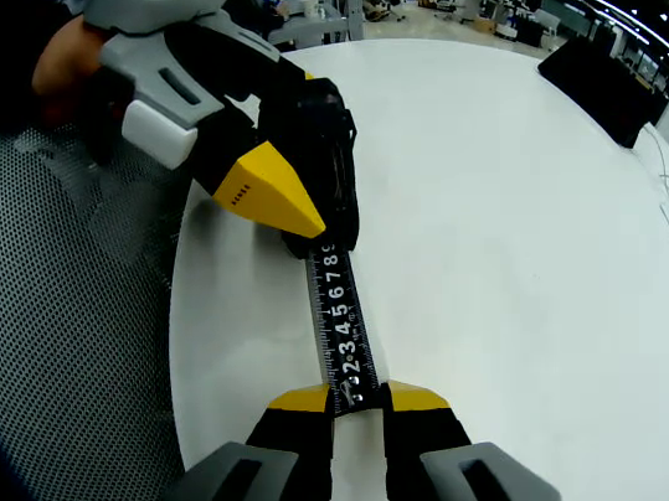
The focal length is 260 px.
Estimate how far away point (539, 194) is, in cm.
17.9
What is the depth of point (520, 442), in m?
0.10
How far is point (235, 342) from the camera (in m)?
0.14
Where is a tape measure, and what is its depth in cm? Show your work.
Location: (343, 341)
Edges: (315, 334), (364, 322)
Size in pixels = sqrt((364 - 315)^2 + (334 - 322)^2) = 50 px
Physical size ≈ 2.5 cm
Distance = focal length * physical size / size in pixels = 260 * 2.5 / 50 = 13.0 cm
